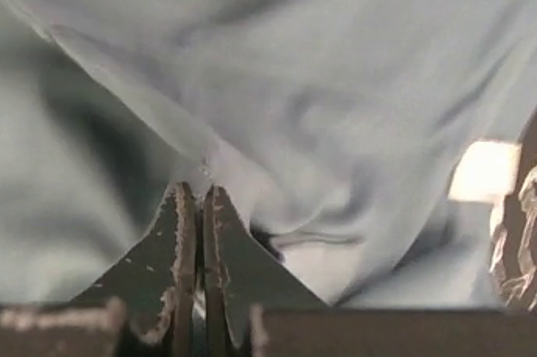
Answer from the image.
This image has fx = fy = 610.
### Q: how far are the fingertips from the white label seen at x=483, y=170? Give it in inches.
9.3

